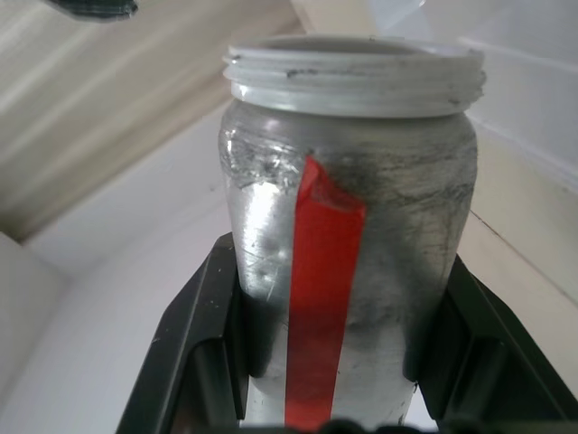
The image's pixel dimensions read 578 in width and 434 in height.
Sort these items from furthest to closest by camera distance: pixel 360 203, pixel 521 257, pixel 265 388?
pixel 521 257
pixel 265 388
pixel 360 203

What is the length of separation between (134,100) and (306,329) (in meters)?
0.894

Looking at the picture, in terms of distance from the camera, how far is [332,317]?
60 mm

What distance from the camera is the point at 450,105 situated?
5.5cm

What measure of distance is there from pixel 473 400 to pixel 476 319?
0.015 meters

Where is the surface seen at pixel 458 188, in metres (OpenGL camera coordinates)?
(0.027, 0.005, -0.058)

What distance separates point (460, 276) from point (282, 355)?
1.54 inches

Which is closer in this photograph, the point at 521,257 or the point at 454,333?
the point at 454,333

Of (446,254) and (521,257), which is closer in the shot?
(446,254)

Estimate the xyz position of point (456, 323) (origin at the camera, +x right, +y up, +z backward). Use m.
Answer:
(0.029, -0.019, -0.063)

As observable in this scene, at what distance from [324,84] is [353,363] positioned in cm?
4.9

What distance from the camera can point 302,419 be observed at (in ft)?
0.247

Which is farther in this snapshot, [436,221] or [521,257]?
[521,257]

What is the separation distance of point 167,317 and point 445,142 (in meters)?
0.056

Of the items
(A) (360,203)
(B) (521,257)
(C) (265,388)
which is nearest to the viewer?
(A) (360,203)

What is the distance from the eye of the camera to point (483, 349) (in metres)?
0.060

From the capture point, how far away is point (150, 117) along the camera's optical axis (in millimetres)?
840

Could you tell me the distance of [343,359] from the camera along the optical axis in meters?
0.065

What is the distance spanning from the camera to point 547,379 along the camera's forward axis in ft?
0.185

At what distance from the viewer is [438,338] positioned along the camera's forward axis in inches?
2.69

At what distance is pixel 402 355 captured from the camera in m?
0.068

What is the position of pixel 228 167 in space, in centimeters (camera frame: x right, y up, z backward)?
(-1.1, 0.9, -6.2)

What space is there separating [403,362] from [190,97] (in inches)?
34.03
